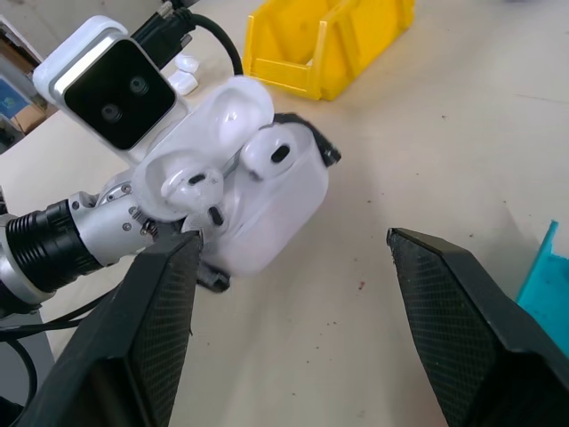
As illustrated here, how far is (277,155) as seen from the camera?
145 mm

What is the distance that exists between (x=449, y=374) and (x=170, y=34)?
20.8 centimetres

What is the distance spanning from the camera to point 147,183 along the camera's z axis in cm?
15.5

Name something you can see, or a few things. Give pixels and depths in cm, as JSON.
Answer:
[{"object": "white case", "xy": [259, 200], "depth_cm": 14.6}, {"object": "earbuds", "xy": [268, 154], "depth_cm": 14.5}]

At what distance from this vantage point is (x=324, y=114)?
34.5cm

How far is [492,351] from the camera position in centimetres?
5.8

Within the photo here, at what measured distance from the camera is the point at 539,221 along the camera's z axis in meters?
0.208

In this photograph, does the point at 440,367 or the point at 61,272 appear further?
the point at 61,272

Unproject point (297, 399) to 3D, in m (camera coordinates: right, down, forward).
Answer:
(0.010, 0.107, 0.201)

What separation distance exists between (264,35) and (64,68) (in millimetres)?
280

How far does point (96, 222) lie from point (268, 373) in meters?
0.145

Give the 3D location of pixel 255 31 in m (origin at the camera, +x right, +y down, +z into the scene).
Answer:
(-0.026, -0.192, 0.372)

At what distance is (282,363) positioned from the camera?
216 mm

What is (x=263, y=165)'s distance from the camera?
0.145 m

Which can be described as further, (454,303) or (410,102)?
(410,102)

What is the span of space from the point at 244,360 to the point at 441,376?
0.575 feet

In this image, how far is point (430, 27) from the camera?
1.202 feet
